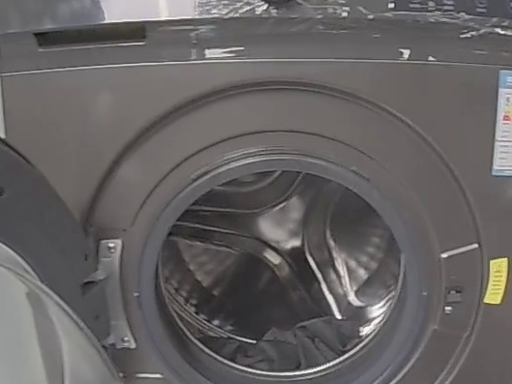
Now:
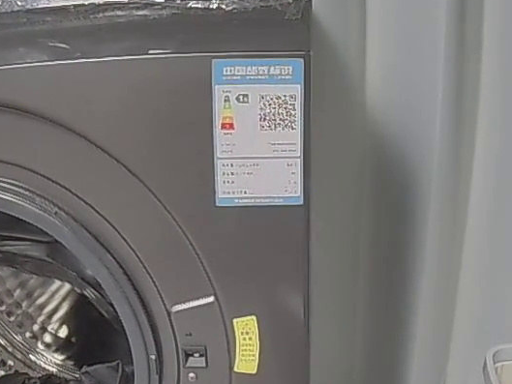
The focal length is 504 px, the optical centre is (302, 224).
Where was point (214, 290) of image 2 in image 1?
[479, 238]
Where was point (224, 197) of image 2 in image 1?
[497, 169]
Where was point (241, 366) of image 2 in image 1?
[489, 298]
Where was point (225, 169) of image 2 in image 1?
[501, 149]
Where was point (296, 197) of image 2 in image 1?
out of view
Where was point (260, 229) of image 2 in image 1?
out of view
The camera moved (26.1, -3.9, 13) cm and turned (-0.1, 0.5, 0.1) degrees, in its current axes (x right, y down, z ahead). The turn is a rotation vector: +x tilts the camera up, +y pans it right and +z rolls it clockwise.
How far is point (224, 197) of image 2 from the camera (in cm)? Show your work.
In image 1: (497, 169)
Lens distortion: too large to triangulate
Estimated depth: about 38.4 cm
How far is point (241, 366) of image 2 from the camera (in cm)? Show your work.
In image 1: (489, 298)
Lens distortion: too large to triangulate
Estimated depth: about 42.5 cm
